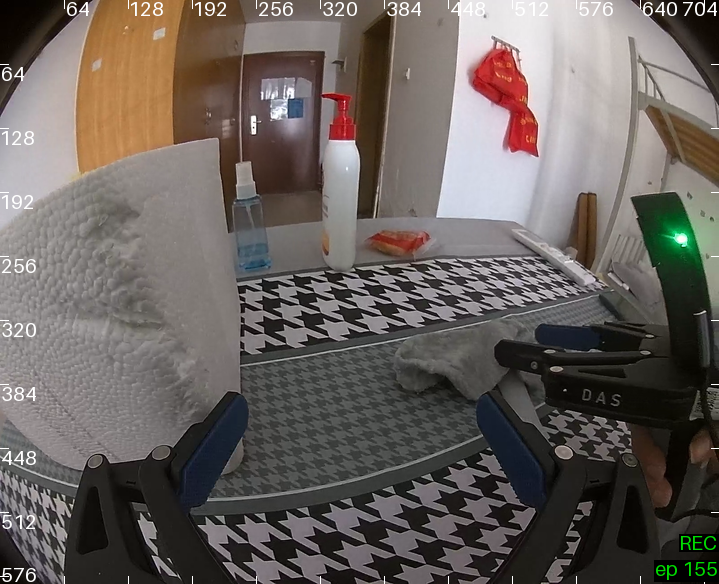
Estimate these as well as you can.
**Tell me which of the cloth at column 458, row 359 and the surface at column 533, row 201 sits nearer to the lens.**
The cloth at column 458, row 359

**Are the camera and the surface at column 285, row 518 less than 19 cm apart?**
Yes

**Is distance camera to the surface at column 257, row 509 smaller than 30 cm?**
Yes

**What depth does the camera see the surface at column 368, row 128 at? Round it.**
Around 223 cm

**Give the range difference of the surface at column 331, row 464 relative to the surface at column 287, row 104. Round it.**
Around -253 cm

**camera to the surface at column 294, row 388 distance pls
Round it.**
Around 19 cm

